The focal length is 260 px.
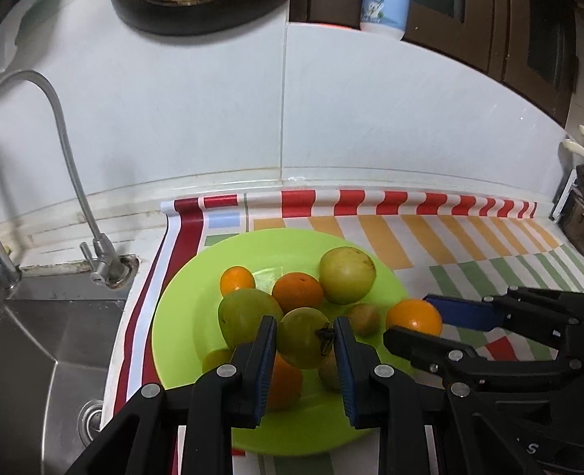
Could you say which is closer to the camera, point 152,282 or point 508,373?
point 508,373

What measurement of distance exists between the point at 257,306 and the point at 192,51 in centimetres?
27.2

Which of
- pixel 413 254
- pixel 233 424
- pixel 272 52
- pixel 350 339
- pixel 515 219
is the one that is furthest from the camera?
pixel 515 219

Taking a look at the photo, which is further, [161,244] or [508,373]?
[161,244]

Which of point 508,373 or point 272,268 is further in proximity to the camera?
point 272,268

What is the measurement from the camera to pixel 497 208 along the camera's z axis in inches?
14.74

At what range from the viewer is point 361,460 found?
0.379 feet

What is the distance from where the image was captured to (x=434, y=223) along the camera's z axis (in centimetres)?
34.4

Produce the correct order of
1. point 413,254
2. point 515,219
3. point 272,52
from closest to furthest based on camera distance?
1. point 272,52
2. point 413,254
3. point 515,219

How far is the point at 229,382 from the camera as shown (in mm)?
69

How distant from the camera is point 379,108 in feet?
0.927

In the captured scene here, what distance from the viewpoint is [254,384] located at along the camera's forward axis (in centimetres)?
7.2

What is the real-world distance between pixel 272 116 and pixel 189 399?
0.288 m

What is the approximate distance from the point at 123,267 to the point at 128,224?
0.245 feet

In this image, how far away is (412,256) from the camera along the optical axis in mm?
284

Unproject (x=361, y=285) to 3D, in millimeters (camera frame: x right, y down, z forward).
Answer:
(56, 38, 199)

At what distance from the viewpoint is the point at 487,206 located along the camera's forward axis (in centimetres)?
36.9

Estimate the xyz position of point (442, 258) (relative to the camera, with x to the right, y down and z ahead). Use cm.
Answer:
(18.9, 2.4, 28.2)

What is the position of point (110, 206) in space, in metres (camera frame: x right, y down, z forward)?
(-0.257, -0.049, 0.295)

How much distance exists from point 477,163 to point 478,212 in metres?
0.092

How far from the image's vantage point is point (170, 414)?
0.059 metres

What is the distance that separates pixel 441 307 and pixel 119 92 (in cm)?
38.3

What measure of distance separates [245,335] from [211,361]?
30 millimetres
